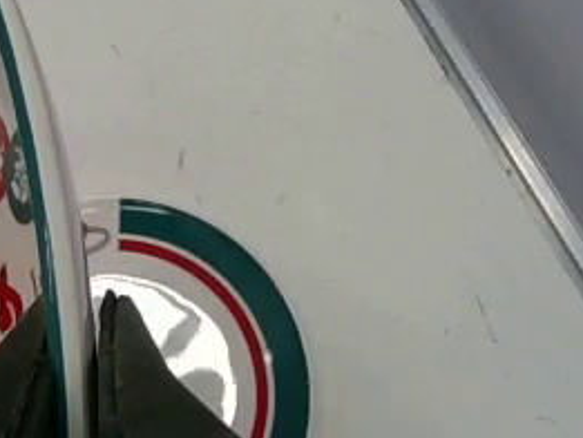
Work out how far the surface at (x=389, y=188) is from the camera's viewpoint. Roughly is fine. Approximately 0.51 m.
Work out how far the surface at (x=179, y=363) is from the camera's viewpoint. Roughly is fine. Approximately 0.44 m.
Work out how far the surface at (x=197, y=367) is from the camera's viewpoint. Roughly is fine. Approximately 0.44 m.
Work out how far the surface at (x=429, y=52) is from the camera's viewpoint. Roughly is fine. Approximately 0.54 m.
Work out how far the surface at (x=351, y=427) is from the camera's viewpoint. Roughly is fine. Approximately 0.46 m.
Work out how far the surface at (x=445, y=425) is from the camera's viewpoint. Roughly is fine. Approximately 0.47 m.
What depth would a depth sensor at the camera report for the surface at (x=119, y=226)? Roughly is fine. Approximately 0.45 m.
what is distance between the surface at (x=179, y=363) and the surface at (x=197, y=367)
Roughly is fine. Approximately 0.01 m.
